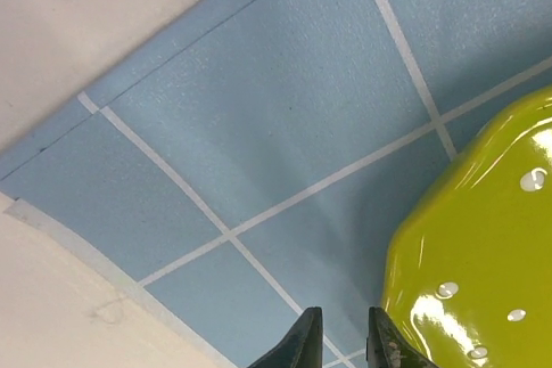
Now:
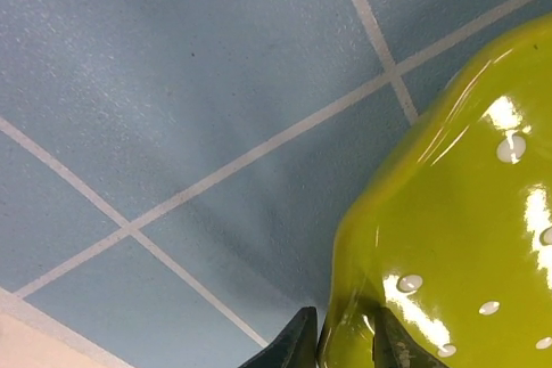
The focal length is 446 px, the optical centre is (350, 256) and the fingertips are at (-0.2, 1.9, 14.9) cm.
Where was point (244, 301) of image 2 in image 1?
[310, 299]
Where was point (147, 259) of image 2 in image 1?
[239, 260]
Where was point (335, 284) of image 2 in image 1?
[386, 285]
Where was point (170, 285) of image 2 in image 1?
[253, 282]
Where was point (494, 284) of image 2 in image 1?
[520, 294]
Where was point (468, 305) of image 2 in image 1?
[497, 312]
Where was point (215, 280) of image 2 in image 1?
[289, 281]
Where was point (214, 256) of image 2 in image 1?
[290, 261]
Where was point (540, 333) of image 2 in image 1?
out of view
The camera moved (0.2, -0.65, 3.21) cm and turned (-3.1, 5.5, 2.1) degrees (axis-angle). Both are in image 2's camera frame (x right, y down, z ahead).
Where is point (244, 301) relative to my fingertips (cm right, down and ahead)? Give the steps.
In image 1: (310, 299)
Lens distortion: small
With the camera's turn undone = (310, 299) rotated by (3.1, -5.5, -2.1) degrees = (268, 277)
Parallax in x = 268 - 244 = 24 px
Pixels from centre = 268 - 350 = -82 px
Depth = (focal length × move right - pixels from centre × move ahead) / parallax = (446 × 0.2 - (-82) × 3.21) / 24 = (89.2 - (-263.22)) / 24 = 352.42 / 24 = 14.7 cm
Right of the camera = (x - centre x) × depth / focal length = (244 - 350) × 14.7 / 446 = -3.5 cm
Down from the camera = (y - centre y) × depth / focal length = (301 - 256) × 14.7 / 446 = 1.5 cm
From the fingertips = (right, down, depth) - fingertips = (-3.5, 1.5, 14.7) - (-0.2, 1.9, 14.9) = (-3.3, -0.4, -0.2) cm
Between the fingers? maybe
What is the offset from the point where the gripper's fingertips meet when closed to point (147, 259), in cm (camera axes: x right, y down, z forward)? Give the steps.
In image 1: (239, 260)
Lens distortion: small
With the camera's turn undone = (239, 260) rotated by (3.1, -5.5, -2.1) degrees = (192, 241)
Parallax in x = 192 - 147 = 45 px
Pixels from centre = 192 - 350 = -158 px
Depth = (focal length × move right - pixels from centre × move ahead) / parallax = (446 × 0.2 - (-158) × 3.21) / 45 = (89.2 - (-507.18)) / 45 = 596.38 / 45 = 13.3 cm
Right of the camera = (x - centre x) × depth / focal length = (147 - 350) × 13.3 / 446 = -6.1 cm
Down from the camera = (y - centre y) × depth / focal length = (259 - 256) × 13.3 / 446 = 0.1 cm
From the fingertips = (right, down, depth) - fingertips = (-6.1, 0.1, 13.3) - (-0.2, 1.9, 14.9) = (-5.9, -1.8, -1.6) cm
Between the fingers? no
